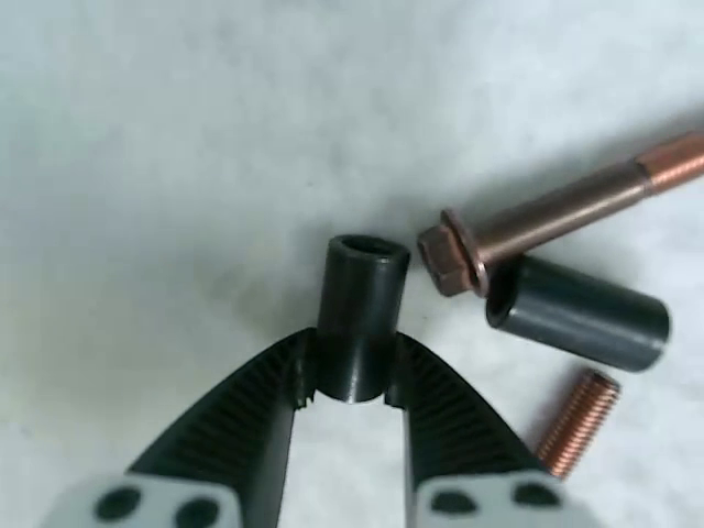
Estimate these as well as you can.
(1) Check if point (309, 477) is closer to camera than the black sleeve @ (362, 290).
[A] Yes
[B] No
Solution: [B] No
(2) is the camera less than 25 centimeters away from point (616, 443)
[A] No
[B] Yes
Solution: [B] Yes
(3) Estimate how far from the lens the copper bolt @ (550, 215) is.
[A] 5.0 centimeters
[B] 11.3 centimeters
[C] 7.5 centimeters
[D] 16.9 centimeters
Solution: [B] 11.3 centimeters
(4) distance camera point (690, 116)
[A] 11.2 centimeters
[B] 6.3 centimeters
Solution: [A] 11.2 centimeters
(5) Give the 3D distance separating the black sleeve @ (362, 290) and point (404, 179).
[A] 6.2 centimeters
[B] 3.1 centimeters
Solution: [B] 3.1 centimeters
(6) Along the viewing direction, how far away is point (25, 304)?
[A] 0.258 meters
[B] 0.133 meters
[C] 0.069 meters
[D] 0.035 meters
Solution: [B] 0.133 meters
